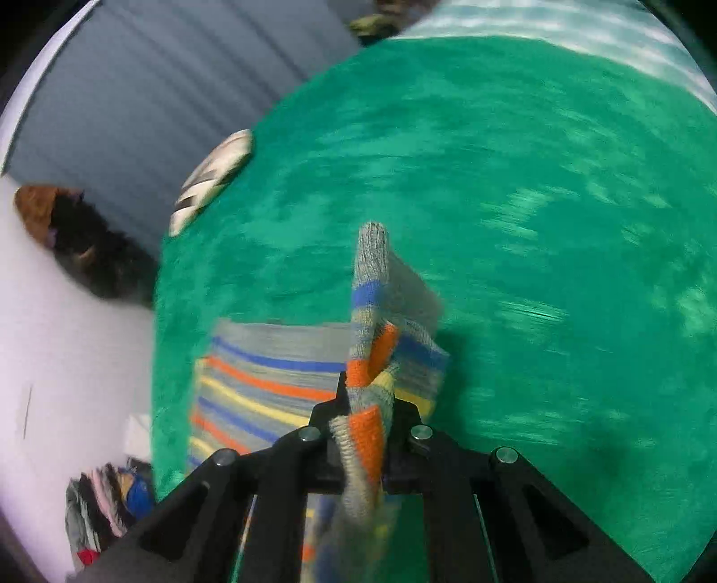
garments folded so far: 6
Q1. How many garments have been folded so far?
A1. 6 garments have been folded so far.

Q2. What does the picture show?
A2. A black gripper is pinching up part of a striped knit fabric over a mottled green surface, with a few other items in the blurry background.

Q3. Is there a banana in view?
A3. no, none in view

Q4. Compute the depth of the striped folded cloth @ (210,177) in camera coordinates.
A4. About 69.3cm.

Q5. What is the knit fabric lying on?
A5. a mottled green surface

